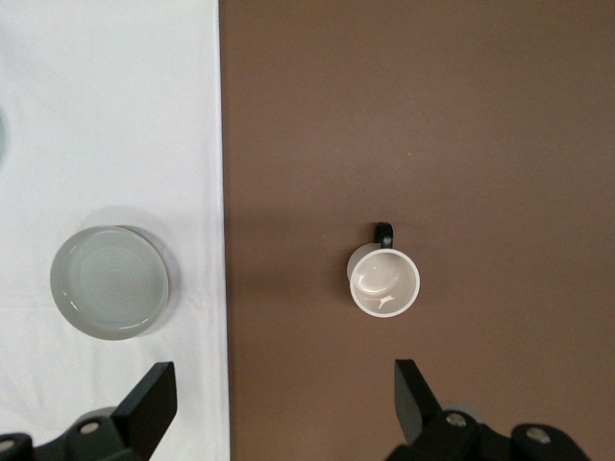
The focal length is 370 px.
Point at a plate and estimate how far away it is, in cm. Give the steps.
Position in the image: (108, 279)
Edges: (67, 240), (151, 325)
Span in the image = √((151 − 67)² + (325 − 240)²) = 120 px
True span ≈ 18.4 cm
Distance = focal length × true span ÷ span in the image = 370 × 18.4 ÷ 120 = 56.7 cm
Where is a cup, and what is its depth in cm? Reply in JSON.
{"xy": [382, 276], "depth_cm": 58.1}
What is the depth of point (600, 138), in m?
0.556
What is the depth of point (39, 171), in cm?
56.9
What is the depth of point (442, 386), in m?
0.611
